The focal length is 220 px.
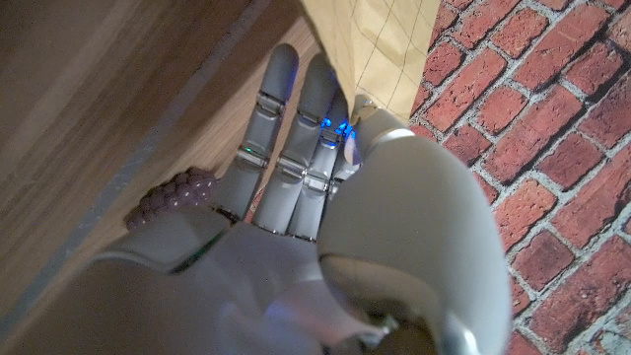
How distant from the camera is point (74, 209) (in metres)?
0.24

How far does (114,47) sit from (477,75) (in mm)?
543

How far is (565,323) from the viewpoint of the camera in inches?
13.48

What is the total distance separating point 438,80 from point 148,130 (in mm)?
492

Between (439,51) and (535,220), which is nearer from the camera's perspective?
(535,220)

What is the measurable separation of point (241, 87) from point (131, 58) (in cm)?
11.5

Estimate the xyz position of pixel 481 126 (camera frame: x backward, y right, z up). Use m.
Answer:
(-0.411, 0.304, 0.101)

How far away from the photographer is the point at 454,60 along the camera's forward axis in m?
0.44

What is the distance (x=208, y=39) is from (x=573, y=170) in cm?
57.0

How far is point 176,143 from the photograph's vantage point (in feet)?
0.89

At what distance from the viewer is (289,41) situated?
0.29m

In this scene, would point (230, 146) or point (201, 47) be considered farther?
point (230, 146)

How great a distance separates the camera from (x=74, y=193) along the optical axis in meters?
0.23

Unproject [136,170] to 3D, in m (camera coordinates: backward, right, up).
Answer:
(-0.257, -0.215, 0.016)

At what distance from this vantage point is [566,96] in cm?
38.6

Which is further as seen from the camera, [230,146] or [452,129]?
[452,129]

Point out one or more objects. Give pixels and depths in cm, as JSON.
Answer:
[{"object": "pinecone", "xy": [174, 197], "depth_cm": 27.9}]

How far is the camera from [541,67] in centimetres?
40.3
